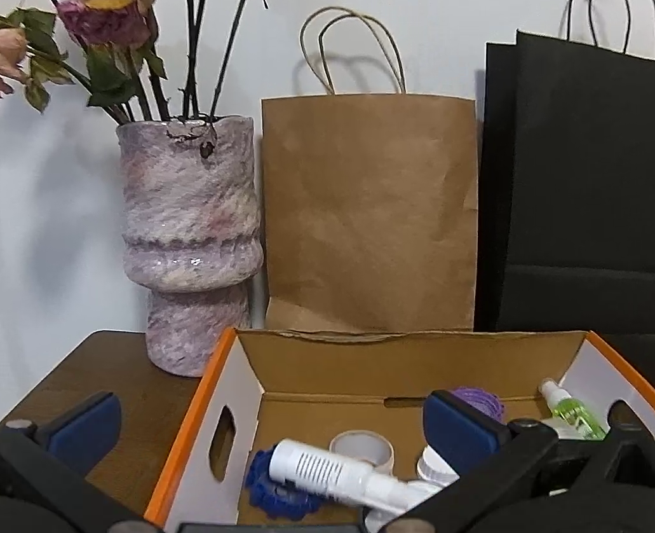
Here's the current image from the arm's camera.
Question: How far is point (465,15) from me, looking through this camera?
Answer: 0.43 m

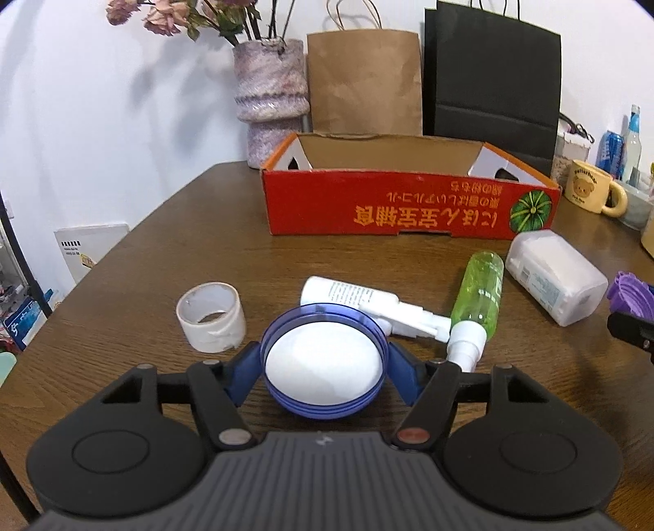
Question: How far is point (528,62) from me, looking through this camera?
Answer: 0.35 m

